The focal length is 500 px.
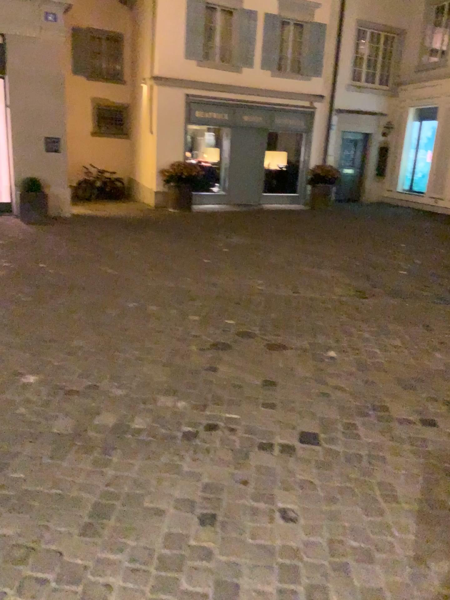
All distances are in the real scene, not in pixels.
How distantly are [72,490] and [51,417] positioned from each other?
0.65 m

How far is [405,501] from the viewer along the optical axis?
2.16 m

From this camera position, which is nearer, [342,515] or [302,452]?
[342,515]

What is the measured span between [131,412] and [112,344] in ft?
3.16

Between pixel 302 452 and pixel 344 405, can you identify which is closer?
pixel 302 452

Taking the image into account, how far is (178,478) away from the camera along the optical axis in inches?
87.8

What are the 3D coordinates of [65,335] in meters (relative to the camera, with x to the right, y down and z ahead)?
(-1.18, 0.31, 3.73)

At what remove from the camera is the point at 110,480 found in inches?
86.0

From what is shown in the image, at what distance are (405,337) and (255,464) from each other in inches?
86.4

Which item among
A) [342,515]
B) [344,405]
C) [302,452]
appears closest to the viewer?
[342,515]

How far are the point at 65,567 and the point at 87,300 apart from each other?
121 inches

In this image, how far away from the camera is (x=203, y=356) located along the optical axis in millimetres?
3502

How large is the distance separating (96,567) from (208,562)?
39cm

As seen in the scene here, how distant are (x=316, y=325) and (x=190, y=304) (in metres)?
1.18

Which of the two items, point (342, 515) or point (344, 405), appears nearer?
point (342, 515)

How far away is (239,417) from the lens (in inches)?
109

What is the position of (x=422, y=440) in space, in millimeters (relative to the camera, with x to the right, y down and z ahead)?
(1044, 777, 2635)

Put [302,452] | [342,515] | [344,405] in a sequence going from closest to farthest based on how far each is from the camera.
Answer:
[342,515]
[302,452]
[344,405]

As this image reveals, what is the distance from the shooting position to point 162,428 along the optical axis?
2.61m

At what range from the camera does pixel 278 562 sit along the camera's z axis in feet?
5.84

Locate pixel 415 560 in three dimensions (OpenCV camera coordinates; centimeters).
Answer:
(70, 98, 183)

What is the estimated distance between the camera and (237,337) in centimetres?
387

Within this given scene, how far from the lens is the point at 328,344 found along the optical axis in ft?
12.5
